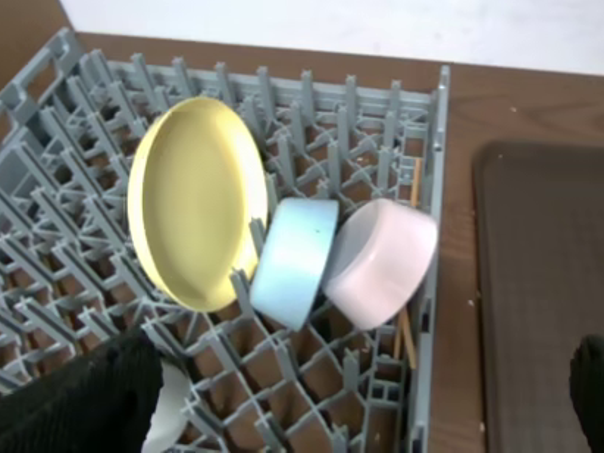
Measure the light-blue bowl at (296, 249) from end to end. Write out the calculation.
Real size ≈ 9.9 cm
Edges: (275, 319), (310, 201)
Size in pixels = √((310 − 275)² + (319 − 201)²) = 123 px
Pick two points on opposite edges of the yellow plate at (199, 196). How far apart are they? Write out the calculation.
Real size ≈ 17.7 cm
Edges: (197, 97), (197, 309)
Size in pixels = 309 − 97 = 212 px
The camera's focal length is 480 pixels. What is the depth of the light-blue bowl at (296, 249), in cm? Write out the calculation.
Depth = focal length × real size ÷ size in pixels = 480 × 9.9 ÷ 123 = 38.6 cm
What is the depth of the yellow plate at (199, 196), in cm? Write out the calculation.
Depth = focal length × real size ÷ size in pixels = 480 × 17.7 ÷ 212 = 40.1 cm
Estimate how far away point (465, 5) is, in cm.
65.3
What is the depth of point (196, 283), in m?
0.413
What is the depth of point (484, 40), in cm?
69.1
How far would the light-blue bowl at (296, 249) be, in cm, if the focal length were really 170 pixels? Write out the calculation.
Depth = focal length × real size ÷ size in pixels = 170 × 9.9 ÷ 123 = 13.7 cm
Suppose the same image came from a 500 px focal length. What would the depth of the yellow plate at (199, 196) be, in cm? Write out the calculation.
Depth = focal length × real size ÷ size in pixels = 500 × 17.7 ÷ 212 = 41.7 cm
